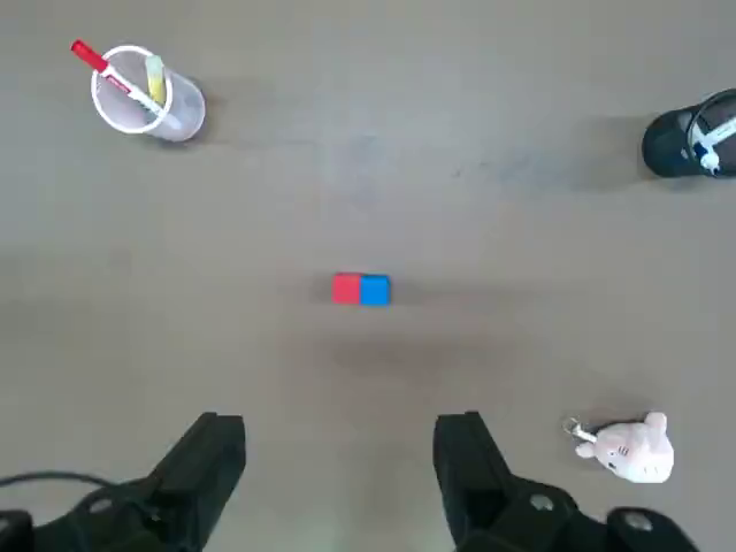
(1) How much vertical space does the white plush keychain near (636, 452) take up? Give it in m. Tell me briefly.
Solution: Its top is 0.062 m up.
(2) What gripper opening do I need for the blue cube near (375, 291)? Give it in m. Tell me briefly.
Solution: I'd put it at 0.038 m.
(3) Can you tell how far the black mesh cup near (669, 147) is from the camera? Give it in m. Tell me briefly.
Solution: Somewhere near 0.518 m.
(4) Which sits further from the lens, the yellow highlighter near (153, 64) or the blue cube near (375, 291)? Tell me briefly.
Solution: The more distant is the blue cube.
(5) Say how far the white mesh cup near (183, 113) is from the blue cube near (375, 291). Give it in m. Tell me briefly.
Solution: The distance is about 0.314 m.
